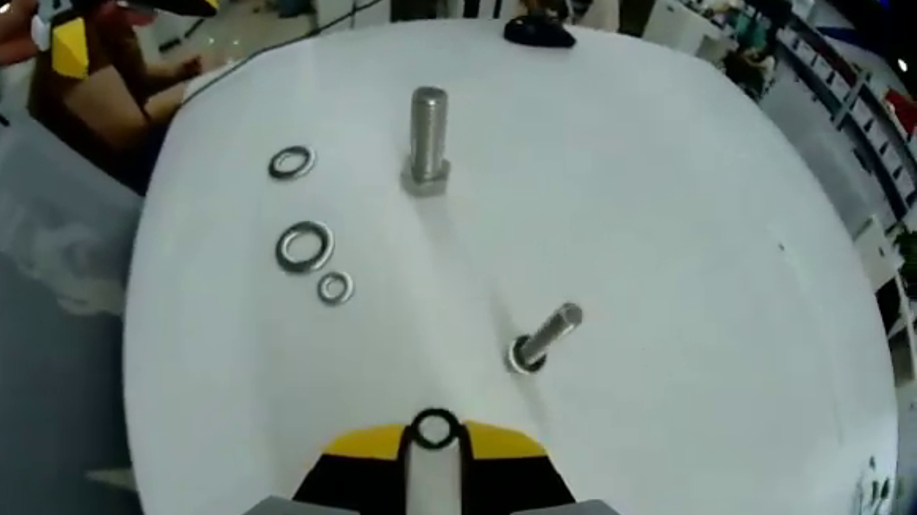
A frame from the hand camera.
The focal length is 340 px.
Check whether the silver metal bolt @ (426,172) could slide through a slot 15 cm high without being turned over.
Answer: yes
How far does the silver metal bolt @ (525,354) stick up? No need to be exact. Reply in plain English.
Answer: I'd say 6 cm.
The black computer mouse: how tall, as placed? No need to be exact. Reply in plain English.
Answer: It stands 3 cm high.
